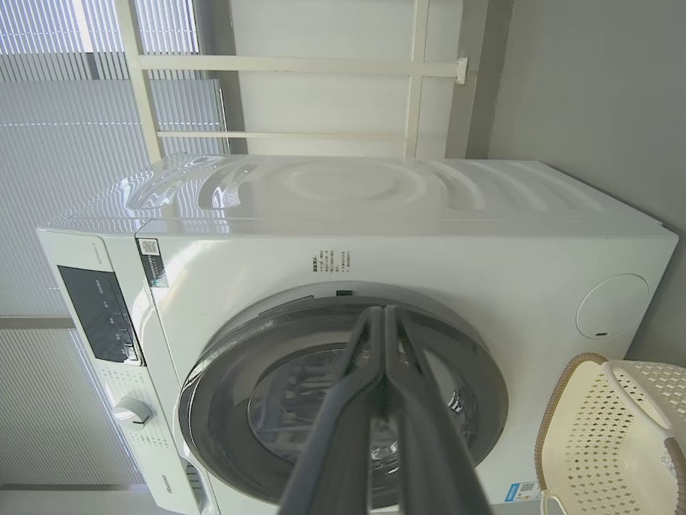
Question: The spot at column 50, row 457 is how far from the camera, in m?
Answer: ~1.675 meters

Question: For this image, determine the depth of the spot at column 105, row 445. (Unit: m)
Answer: ~1.630 meters

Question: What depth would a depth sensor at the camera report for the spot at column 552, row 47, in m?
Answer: ~0.688 meters

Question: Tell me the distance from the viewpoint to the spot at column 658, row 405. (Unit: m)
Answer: ~0.347 meters

